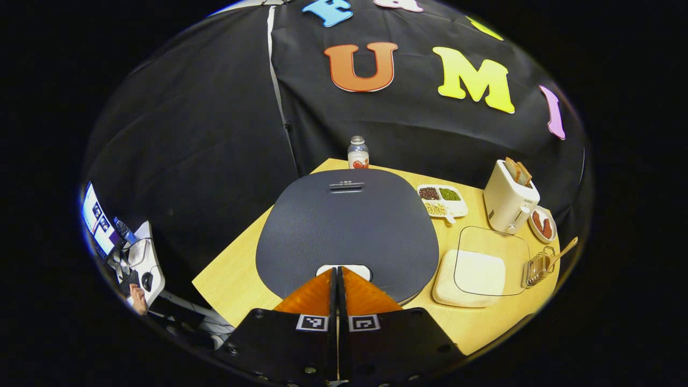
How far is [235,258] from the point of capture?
33.5 centimetres

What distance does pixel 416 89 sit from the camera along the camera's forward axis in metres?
0.481

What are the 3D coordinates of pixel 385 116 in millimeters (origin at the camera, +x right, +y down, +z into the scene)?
(168, -338, 595)

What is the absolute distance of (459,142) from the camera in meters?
0.508

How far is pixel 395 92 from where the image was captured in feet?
1.714

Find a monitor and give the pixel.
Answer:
[97, 220]

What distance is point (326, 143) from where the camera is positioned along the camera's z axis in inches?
32.39

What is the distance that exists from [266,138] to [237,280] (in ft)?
2.453

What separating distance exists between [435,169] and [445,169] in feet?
0.153

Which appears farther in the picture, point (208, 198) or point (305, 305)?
point (208, 198)

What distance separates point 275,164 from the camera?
2.887ft

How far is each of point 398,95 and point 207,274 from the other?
2.913 feet

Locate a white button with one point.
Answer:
[361, 272]

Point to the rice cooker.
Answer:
(346,228)

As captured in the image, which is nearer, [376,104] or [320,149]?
[376,104]

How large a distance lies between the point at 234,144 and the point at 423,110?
81.5 cm

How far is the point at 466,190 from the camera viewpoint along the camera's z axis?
1.538 ft

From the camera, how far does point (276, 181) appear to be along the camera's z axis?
927 millimetres

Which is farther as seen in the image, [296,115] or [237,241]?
[296,115]

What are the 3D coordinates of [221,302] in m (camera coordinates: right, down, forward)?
(-0.266, 0.274, 0.231)
